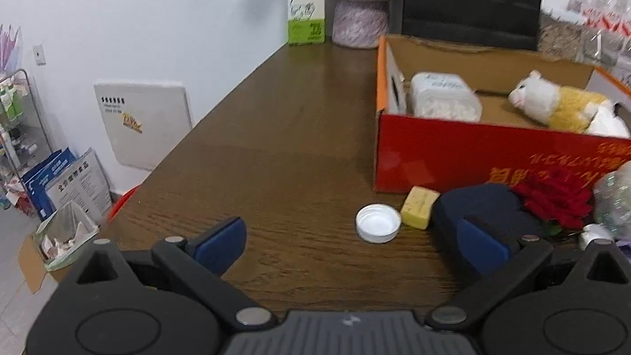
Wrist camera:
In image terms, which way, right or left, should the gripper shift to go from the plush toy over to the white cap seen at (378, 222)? Left.
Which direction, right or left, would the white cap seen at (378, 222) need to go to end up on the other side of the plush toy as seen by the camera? Right.
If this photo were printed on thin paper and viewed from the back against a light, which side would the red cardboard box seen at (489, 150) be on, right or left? Left.
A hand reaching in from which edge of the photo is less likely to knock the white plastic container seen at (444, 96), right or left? Left.
